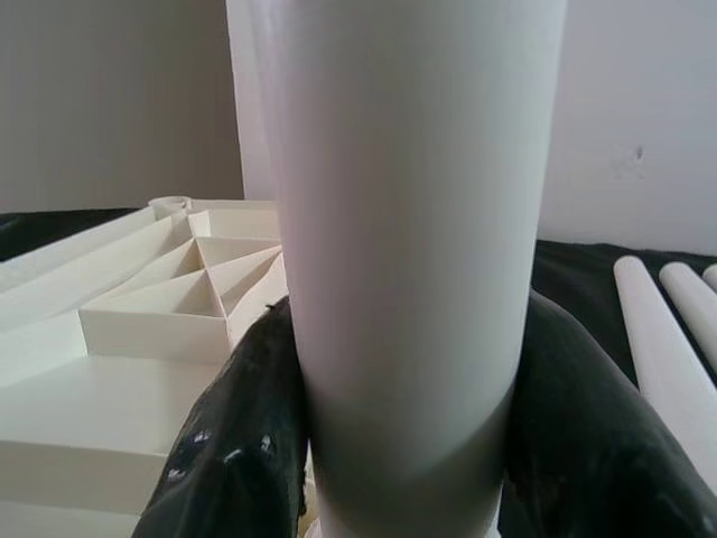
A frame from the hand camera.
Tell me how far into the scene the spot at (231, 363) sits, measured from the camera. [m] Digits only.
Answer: 0.068
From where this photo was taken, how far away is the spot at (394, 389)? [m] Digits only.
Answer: 0.060
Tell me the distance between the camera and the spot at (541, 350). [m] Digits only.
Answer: 0.065
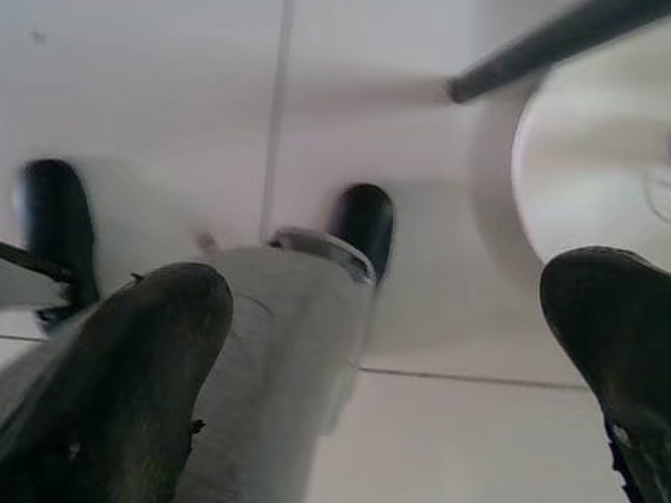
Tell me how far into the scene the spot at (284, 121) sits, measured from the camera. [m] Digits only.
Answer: 0.625
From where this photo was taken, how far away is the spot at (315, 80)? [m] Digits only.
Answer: 0.619
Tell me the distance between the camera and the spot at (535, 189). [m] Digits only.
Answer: 0.610
